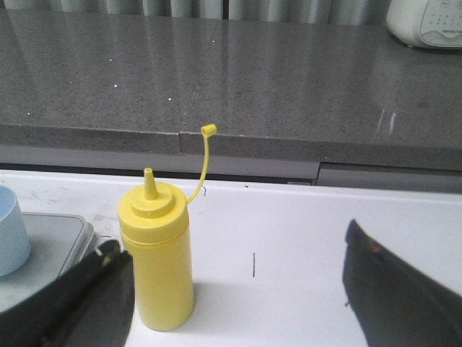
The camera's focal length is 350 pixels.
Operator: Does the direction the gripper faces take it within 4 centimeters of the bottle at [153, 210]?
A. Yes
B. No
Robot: B.
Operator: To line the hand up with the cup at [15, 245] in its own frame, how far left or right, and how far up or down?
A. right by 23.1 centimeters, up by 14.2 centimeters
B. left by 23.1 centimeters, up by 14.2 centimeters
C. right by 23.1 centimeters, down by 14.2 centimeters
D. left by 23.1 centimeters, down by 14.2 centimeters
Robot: D.
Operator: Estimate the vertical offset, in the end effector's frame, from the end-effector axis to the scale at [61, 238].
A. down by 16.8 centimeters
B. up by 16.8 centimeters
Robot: A.
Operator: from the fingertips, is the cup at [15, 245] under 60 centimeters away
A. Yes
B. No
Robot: A.
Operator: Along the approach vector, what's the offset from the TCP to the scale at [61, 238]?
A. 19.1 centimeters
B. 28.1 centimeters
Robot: B.
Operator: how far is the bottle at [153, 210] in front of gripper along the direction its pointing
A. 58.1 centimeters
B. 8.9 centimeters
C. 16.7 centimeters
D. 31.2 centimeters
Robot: C.
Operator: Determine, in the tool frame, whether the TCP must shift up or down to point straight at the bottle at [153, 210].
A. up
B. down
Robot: B.
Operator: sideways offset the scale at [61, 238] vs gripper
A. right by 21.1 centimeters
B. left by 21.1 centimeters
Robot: B.
